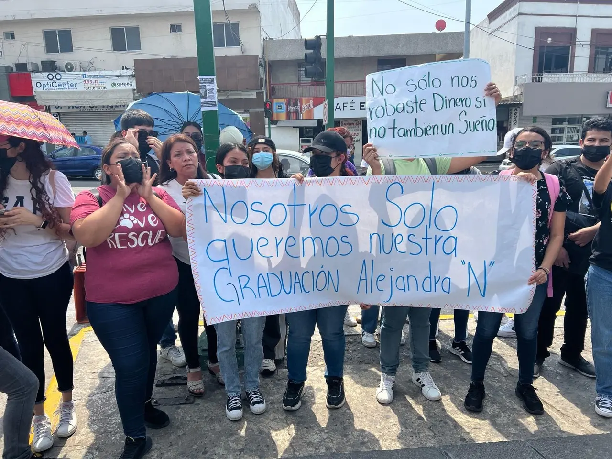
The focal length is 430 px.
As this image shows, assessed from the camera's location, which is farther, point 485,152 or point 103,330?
point 485,152

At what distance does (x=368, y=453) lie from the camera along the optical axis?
2.50 metres

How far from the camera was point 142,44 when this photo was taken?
21.9 meters

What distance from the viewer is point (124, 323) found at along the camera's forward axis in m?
2.33

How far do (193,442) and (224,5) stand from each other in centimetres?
2201

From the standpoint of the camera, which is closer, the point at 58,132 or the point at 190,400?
the point at 58,132

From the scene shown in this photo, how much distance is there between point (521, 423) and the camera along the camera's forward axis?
2.75 meters

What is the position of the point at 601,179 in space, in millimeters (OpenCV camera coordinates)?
(1862, -318, 2686)

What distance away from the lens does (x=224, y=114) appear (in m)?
5.27

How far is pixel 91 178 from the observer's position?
52.9ft

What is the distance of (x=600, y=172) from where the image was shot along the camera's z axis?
8.78 feet

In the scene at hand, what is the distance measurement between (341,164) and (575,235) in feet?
5.89

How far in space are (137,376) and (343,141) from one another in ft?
6.27

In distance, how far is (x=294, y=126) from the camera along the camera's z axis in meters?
21.8

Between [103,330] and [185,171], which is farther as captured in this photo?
[185,171]

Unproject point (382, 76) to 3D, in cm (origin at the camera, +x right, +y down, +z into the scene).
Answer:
(52, -104, 290)

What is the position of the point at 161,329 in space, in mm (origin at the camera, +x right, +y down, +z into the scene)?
(-879, 606, 2592)

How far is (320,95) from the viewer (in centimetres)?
2155

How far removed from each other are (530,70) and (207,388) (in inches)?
986

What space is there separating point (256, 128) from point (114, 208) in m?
19.9

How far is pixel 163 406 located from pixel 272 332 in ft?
3.13
